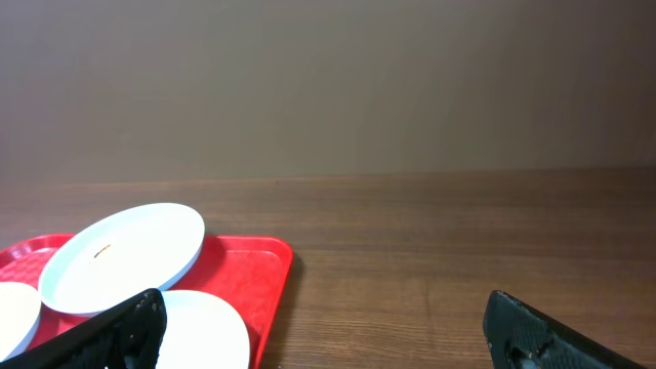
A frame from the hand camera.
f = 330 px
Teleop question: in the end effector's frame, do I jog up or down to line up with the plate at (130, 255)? Down.
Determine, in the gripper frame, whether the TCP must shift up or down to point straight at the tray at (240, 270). Down.
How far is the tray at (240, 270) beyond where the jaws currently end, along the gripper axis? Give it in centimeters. About 24.3 cm.
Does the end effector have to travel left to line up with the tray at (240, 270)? yes
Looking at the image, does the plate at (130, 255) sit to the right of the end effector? no
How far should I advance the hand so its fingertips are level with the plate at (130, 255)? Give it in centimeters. Approximately 27.4 cm.
